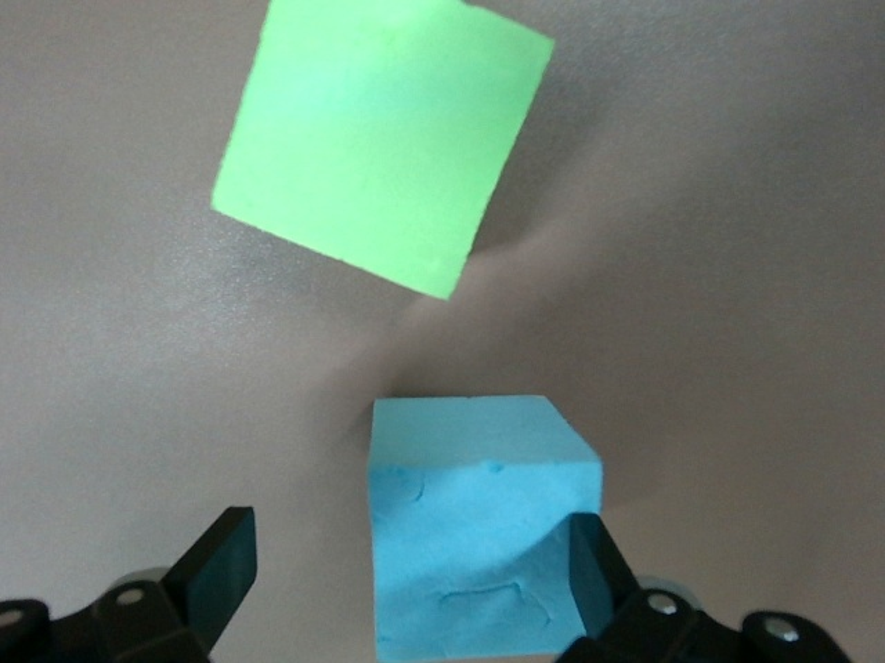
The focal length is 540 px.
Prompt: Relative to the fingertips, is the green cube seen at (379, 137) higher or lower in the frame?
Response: higher

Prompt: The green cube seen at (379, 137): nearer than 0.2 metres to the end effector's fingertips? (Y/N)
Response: Y

